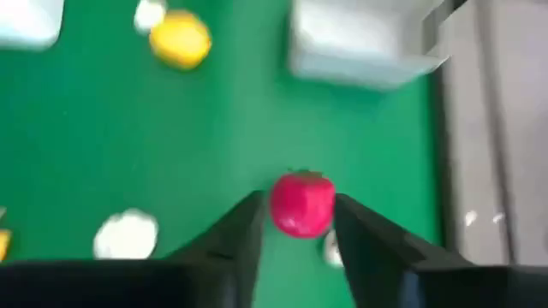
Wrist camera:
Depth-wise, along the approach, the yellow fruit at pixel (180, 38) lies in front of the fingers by 25cm.
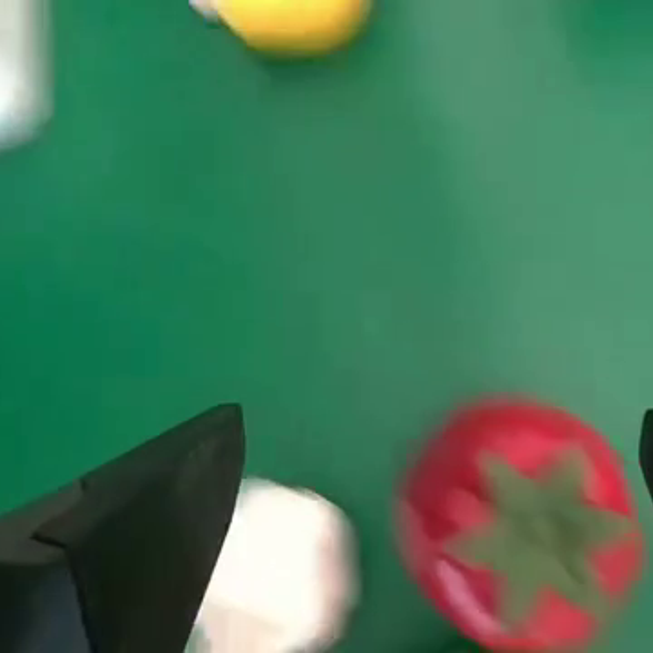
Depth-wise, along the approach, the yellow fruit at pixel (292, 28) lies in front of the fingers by 19cm.
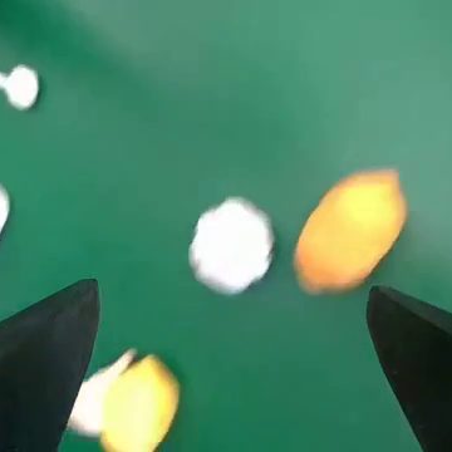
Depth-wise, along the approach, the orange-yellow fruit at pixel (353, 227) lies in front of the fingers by 12cm.
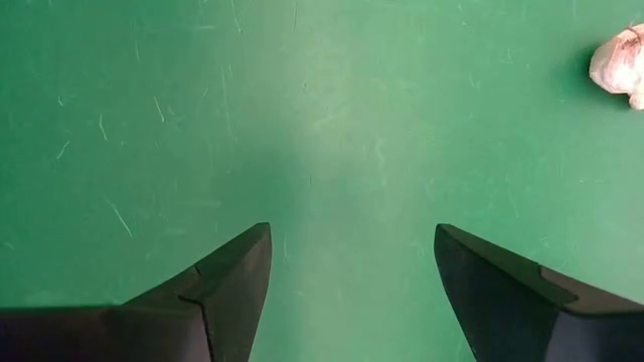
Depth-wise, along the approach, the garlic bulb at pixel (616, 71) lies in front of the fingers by 14cm.
